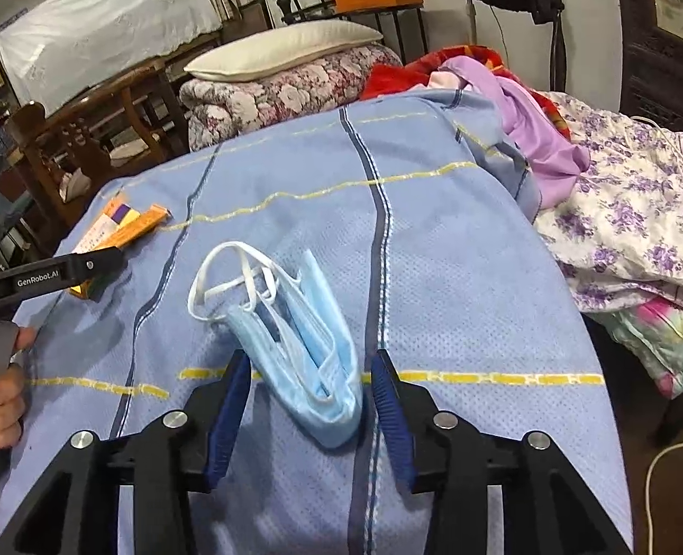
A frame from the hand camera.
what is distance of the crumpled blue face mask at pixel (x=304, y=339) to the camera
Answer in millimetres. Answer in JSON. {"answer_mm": 130}
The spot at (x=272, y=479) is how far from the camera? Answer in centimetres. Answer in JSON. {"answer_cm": 10.3}
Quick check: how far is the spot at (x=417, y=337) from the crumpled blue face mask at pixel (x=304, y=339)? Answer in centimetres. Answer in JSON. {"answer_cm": 4.8}
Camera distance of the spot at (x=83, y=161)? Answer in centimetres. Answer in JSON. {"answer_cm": 71.5}
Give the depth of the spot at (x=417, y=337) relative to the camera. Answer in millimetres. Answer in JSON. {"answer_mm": 135}
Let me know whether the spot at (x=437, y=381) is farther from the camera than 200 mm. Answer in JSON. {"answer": false}
